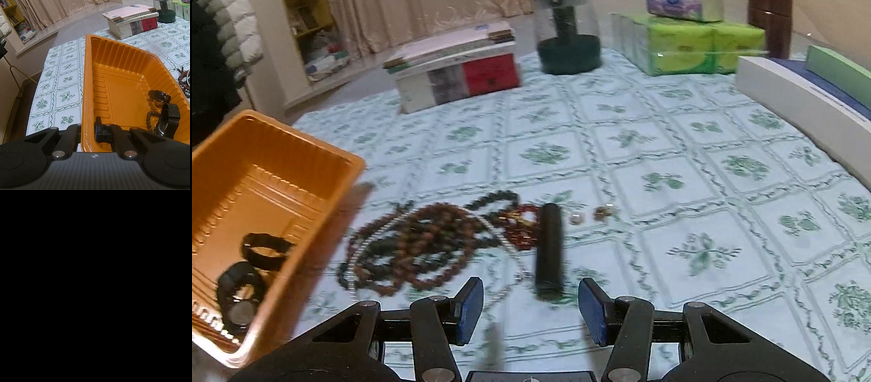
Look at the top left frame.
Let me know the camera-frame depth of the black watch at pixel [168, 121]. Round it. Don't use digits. Seventeen centimetres
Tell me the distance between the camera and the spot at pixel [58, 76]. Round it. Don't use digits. Forty-five centimetres
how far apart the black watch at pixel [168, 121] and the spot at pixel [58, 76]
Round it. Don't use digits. Forty centimetres
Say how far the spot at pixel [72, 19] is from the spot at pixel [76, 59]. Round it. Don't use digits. One hundred nine centimetres
